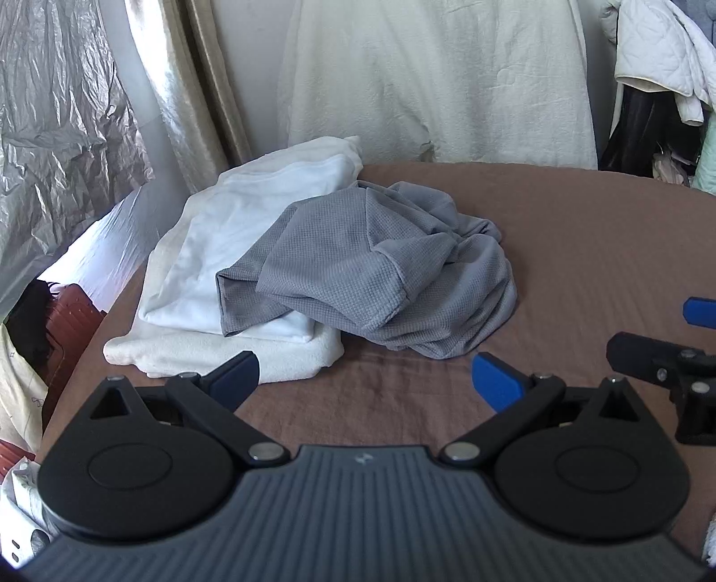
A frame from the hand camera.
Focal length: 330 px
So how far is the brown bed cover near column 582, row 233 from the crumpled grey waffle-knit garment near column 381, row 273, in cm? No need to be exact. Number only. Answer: 38
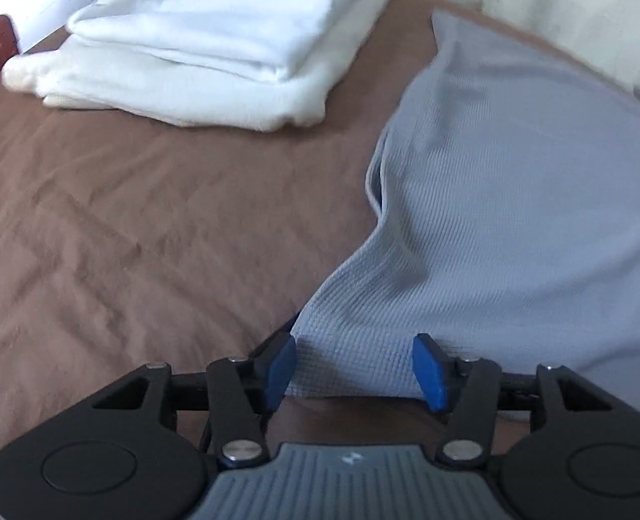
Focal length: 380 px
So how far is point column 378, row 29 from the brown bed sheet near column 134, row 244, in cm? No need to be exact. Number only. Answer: 31
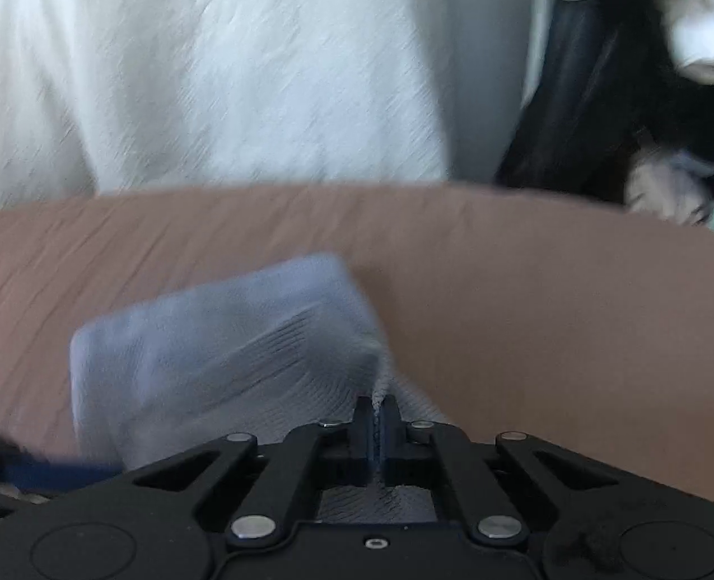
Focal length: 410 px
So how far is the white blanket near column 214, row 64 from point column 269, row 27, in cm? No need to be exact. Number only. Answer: 8
